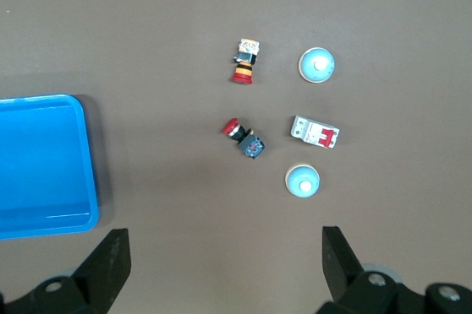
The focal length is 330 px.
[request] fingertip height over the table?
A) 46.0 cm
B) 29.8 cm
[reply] A)
